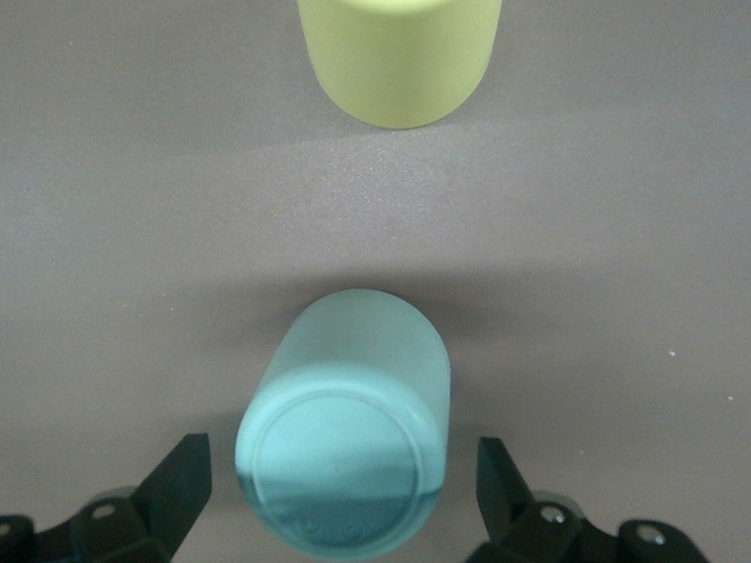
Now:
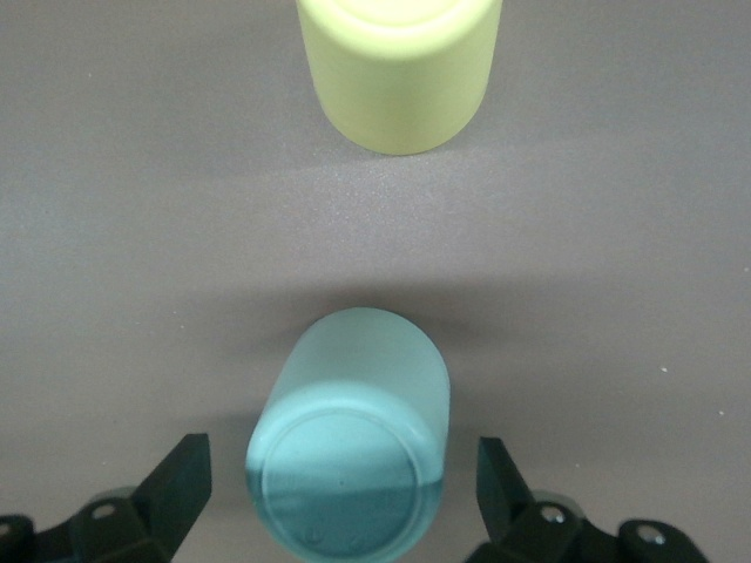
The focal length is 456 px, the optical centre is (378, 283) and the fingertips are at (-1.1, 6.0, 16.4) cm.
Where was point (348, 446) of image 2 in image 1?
[344, 430]
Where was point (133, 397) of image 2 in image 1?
[124, 385]
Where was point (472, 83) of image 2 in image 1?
[475, 49]
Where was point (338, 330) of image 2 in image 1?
[335, 310]
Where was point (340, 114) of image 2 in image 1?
[336, 83]
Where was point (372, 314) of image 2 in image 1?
[370, 296]
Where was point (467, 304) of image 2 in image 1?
[469, 285]
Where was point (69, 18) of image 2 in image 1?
out of view
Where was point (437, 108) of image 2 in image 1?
[438, 75]
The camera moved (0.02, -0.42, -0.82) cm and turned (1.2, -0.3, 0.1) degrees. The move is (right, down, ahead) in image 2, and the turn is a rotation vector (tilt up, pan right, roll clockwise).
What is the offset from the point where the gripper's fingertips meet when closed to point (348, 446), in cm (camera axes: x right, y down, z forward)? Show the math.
Match in image 1: (344, 430)
Lens distortion: small
With the camera's turn undone = (344, 430) rotated by (-1.2, 0.3, -0.1) degrees = (346, 441)
Disparity in y = 441 - 446 = -5 px, too small to triangulate
Estimated depth ~ 12.1 cm
Right of the camera = (x - centre x) * depth / focal length = (348 - 378) * 12.1 / 456 = -0.8 cm
Down from the camera = (y - centre y) * depth / focal length = (446 - 283) * 12.1 / 456 = 4.3 cm
From the fingertips = (right, down, depth) - fingertips = (-0.8, 4.3, 12.1) - (-1.1, 6.0, 16.4) = (0.3, -1.7, -4.3) cm
Between the fingers? no
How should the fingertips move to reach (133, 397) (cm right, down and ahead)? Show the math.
Match in image 1: (124, 385)
Lens distortion: small
With the camera's turn undone = (124, 385) rotated by (-1.2, 0.3, -0.1) degrees = (126, 395)
Disparity in x = 126 - 133 = -7 px, too small to triangulate
Estimated depth ~ 21.2 cm
Right of the camera = (x - centre x) * depth / focal length = (133 - 378) * 21.2 / 456 = -11.4 cm
Down from the camera = (y - centre y) * depth / focal length = (397 - 283) * 21.2 / 456 = 5.3 cm
From the fingertips = (right, down, depth) - fingertips = (-11.4, 5.3, 21.2) - (-1.1, 6.0, 16.4) = (-10.3, -0.7, 4.8) cm
Between the fingers? no
